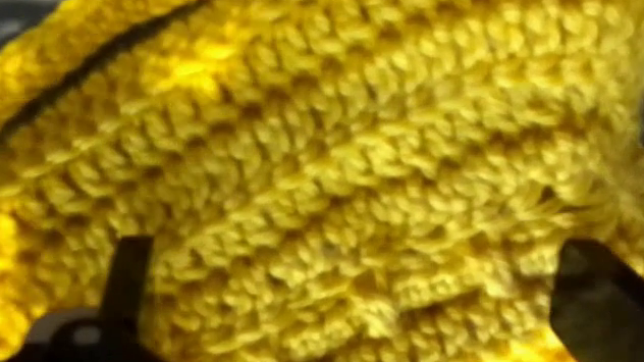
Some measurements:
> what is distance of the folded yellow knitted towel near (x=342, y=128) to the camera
About 15.0 centimetres from the camera.
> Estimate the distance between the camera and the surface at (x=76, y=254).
That's 14.9 centimetres.
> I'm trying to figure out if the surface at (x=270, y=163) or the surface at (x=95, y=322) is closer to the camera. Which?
The nearer one is the surface at (x=95, y=322).
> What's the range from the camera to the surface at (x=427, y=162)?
The camera is 15.5 centimetres from the surface at (x=427, y=162).
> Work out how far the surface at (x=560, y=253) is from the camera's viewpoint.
Somewhere near 16.5 centimetres.
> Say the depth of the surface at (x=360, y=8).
14.5 centimetres from the camera.
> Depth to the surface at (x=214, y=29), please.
The surface at (x=214, y=29) sits about 14.4 centimetres away.
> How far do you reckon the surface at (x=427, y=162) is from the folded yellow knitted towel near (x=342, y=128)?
Close to 1.9 centimetres.
